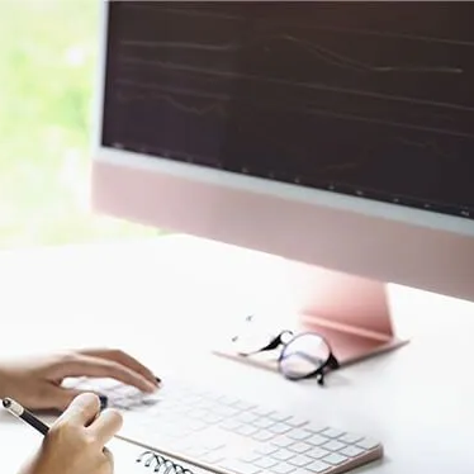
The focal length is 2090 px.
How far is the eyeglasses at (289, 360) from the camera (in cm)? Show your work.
Edges: (231, 343), (338, 361)
Physical size ≈ 10.6 cm
Size in pixels = √((338 - 231)² + (361 - 343)²) = 109 px
Depth = focal length · physical size / size in pixels = 2090 · 10.6 / 109 = 203.2 cm
